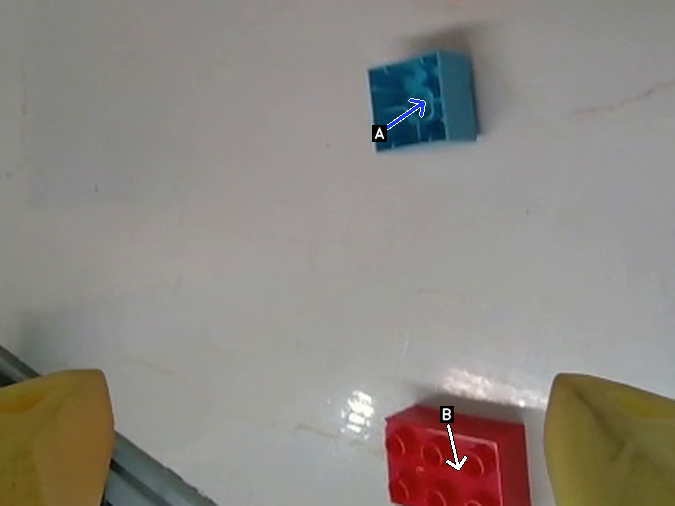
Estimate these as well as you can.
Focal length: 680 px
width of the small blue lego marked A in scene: 3.8 cm
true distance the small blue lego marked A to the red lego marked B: 12.8 cm
